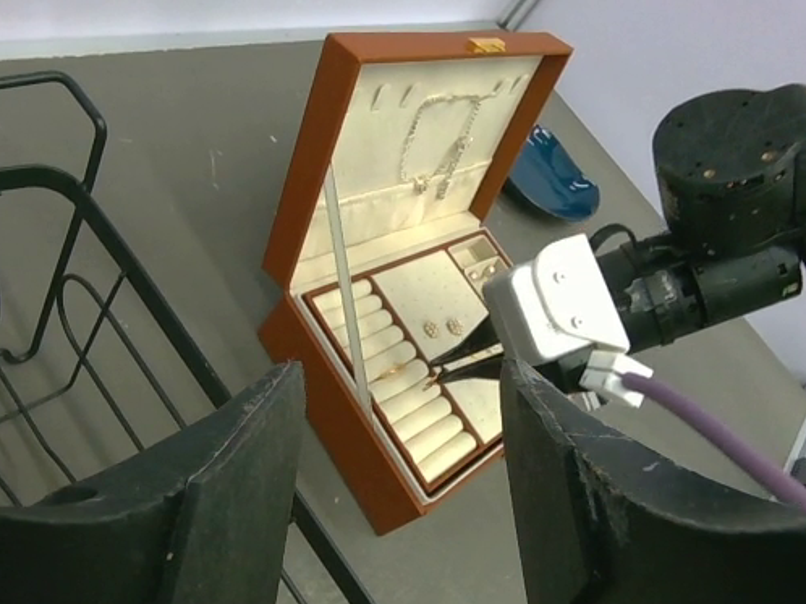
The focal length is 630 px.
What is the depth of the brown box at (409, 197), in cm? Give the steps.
True span ~ 31.0 cm
Opposite edges: (357, 500), (438, 32)
Span in pixels = sqrt((438 - 357)**2 + (500 - 32)**2) = 475 px
Distance from the camera = focal length * true span / span in pixels = 630 * 31.0 / 475 = 41.1 cm
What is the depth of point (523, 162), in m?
0.775
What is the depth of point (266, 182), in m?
0.557
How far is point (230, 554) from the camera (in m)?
0.089
